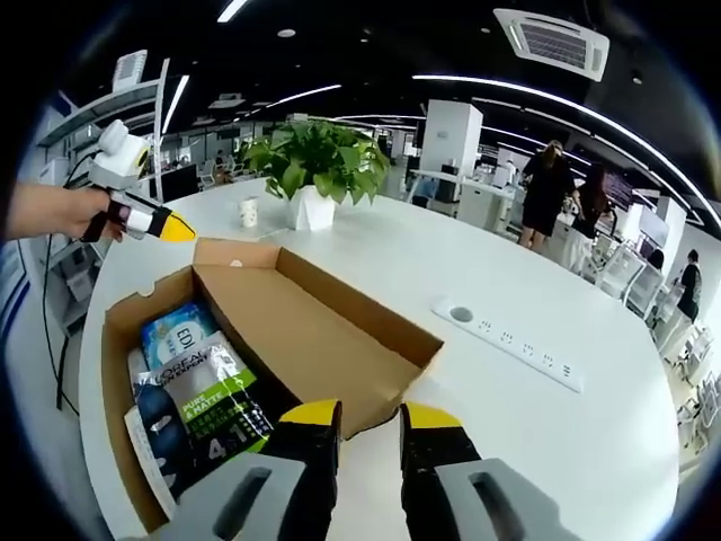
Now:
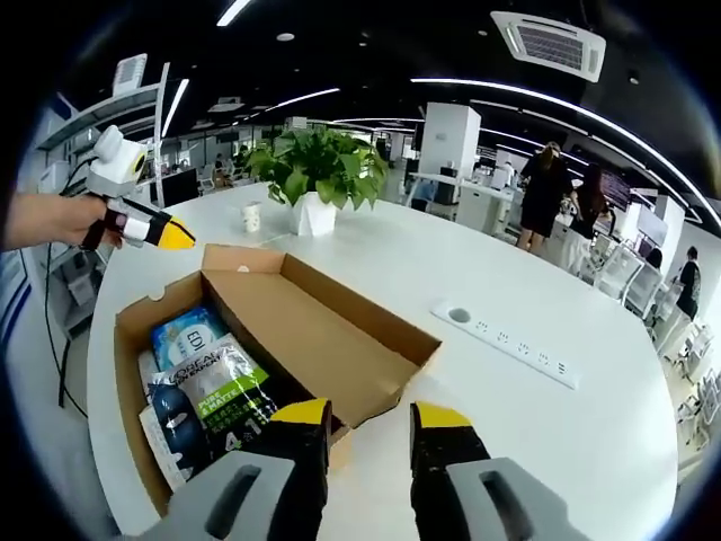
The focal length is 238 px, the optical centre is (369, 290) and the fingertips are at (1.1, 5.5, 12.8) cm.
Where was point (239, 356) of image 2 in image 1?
[227, 356]
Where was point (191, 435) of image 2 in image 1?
[175, 439]
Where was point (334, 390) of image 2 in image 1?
[329, 391]
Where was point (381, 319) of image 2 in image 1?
[379, 317]
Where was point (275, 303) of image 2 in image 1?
[267, 300]
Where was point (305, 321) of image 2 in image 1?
[299, 319]
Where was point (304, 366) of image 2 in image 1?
[297, 367]
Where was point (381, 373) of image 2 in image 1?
[379, 374]
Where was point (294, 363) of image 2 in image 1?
[283, 365]
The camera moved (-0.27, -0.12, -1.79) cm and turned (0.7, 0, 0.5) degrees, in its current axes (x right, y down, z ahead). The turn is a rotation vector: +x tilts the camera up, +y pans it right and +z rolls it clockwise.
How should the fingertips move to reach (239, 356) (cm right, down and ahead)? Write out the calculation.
In image 1: (227, 356)
Lens distortion: too large to triangulate
Estimated depth: about 20.1 cm
Right of the camera: about -12.6 cm
Down from the camera: about 6.5 cm
Offset = (right, down, depth) - fingertips = (-12.6, 6.5, 20.1) - (1.1, 5.5, 12.8) = (-13.7, 1.0, 7.3) cm
Between the fingers? no
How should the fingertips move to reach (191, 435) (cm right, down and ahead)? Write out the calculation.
In image 1: (175, 439)
Lens distortion: too large to triangulate
Estimated depth: about 12.1 cm
Right of the camera: about -13.9 cm
Down from the camera: about 11.3 cm
Offset = (right, down, depth) - fingertips = (-13.9, 11.3, 12.1) - (1.1, 5.5, 12.8) = (-15.0, 5.8, -0.7) cm
Between the fingers? no
